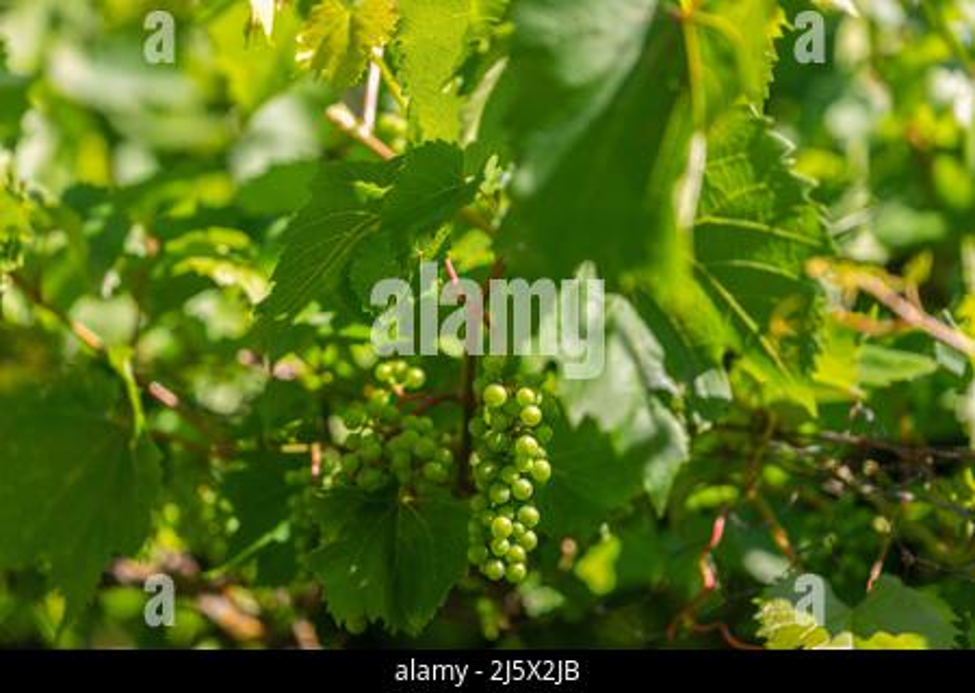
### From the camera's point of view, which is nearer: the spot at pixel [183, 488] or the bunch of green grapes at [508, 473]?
bunch of green grapes at [508, 473]

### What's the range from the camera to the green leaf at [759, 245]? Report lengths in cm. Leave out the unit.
85.0

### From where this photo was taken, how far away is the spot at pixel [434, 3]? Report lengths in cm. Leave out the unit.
86.6

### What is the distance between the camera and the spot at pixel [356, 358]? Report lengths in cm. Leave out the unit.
108.6

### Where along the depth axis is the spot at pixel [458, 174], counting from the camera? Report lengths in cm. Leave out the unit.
85.1

